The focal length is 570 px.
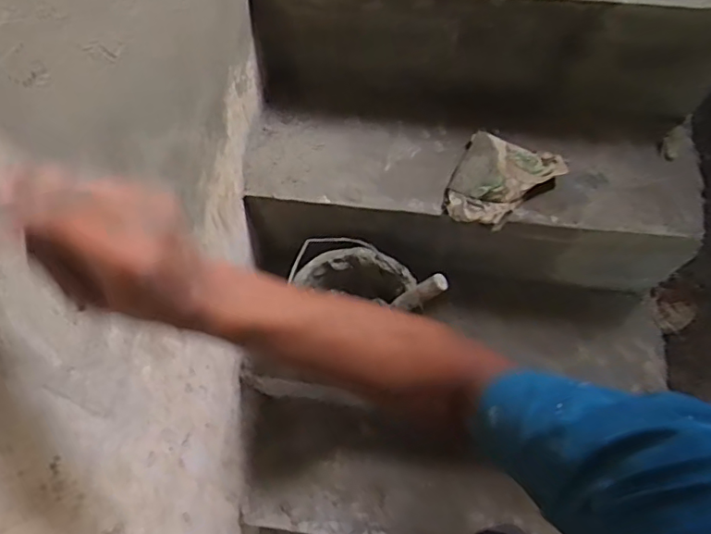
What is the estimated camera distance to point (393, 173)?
1073 millimetres

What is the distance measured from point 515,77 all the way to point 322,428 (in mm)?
884

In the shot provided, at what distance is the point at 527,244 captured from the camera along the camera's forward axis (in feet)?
3.54

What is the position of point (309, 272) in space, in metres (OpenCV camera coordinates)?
(-0.090, 0.011, 1.121)

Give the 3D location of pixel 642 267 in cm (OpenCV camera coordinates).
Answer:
(56.2, 0.2, 110.8)

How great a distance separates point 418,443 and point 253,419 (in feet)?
1.27

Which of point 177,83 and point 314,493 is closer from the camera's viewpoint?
point 177,83

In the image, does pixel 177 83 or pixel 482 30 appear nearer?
pixel 177 83

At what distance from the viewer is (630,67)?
100.3cm

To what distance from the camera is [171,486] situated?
2.876 feet

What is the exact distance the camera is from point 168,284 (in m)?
0.36

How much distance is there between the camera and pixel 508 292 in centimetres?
126.9

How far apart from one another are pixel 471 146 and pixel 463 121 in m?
0.09

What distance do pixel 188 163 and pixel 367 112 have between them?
0.44m

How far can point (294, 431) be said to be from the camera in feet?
4.44

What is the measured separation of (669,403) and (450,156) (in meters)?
0.81

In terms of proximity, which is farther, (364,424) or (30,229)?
(364,424)

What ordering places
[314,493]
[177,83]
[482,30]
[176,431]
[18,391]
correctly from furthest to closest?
[314,493] > [482,30] > [176,431] > [177,83] > [18,391]

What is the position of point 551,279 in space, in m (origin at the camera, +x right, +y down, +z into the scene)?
(0.417, 0.025, 1.207)

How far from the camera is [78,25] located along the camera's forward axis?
1.848ft

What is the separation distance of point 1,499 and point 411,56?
0.91m

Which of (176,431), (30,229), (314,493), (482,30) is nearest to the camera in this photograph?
(30,229)

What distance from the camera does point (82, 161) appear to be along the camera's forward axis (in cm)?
56.9
